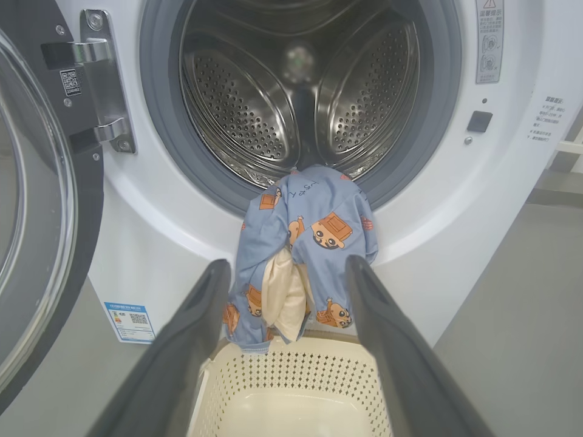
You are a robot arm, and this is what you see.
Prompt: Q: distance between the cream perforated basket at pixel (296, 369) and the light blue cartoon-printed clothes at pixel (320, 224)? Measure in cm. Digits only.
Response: 28.2

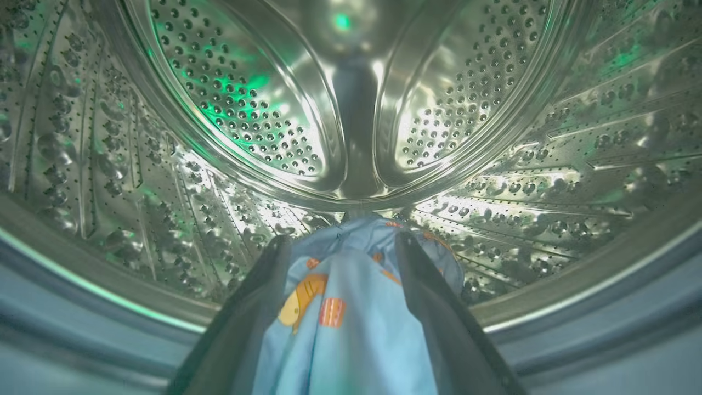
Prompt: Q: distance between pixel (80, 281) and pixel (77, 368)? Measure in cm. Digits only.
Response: 4.3

